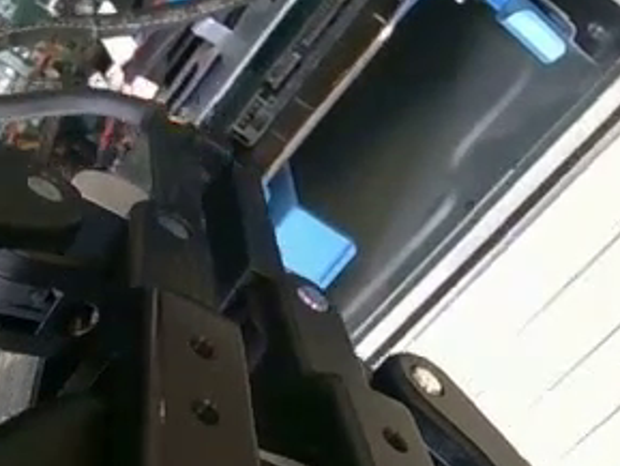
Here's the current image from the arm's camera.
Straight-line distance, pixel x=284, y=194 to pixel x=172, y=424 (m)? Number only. 0.155
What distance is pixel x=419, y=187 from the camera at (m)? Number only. 0.256
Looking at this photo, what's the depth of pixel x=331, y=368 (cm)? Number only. 11.4
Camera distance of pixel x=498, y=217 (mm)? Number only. 220
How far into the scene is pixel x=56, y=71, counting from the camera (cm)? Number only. 32.2
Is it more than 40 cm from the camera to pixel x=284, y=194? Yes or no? No.
